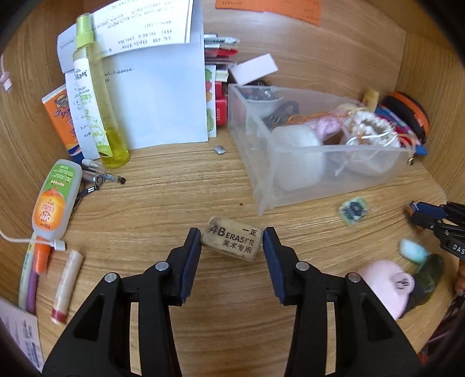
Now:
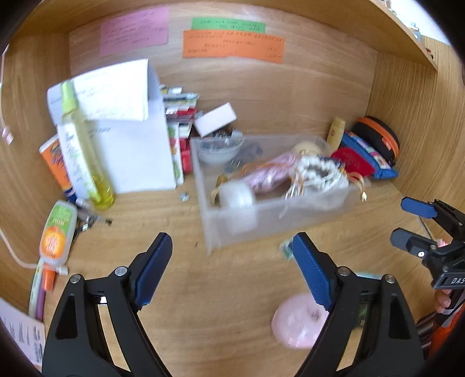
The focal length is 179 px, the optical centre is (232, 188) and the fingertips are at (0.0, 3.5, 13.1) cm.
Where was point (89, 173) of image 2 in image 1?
[101, 121]
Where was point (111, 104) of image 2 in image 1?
[141, 31]
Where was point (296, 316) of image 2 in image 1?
[380, 285]
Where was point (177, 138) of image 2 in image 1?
[213, 82]
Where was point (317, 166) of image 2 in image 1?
[372, 122]
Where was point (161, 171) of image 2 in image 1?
[194, 119]
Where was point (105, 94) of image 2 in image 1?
[133, 21]
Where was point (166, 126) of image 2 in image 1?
[204, 64]
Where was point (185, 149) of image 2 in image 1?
[220, 97]
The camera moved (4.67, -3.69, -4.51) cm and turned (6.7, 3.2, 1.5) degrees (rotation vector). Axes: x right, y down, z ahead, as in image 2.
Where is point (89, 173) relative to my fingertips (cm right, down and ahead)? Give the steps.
Same point in image 1: (101, 121)
Lens distortion: too large to triangulate
Depth ~ 20.1 cm
Right of the camera ~ -21.2 cm
Down from the camera ~ -2.2 cm
From the fingertips = (right, down, depth) - fingertips = (-21.2, -2.2, 20.1) - (0.0, 3.5, 13.1) = (-21.2, -5.7, 7.0) cm
Between the fingers? no
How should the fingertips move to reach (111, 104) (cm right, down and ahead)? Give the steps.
Same point in image 1: (141, 31)
Lens distortion: too large to triangulate
Depth ~ 16.2 cm
Right of the camera ~ -14.7 cm
Down from the camera ~ -10.1 cm
From the fingertips = (right, down, depth) - fingertips = (-14.7, -10.1, 16.2) - (0.0, 3.5, 13.1) = (-14.7, -13.6, 3.1) cm
Between the fingers? no
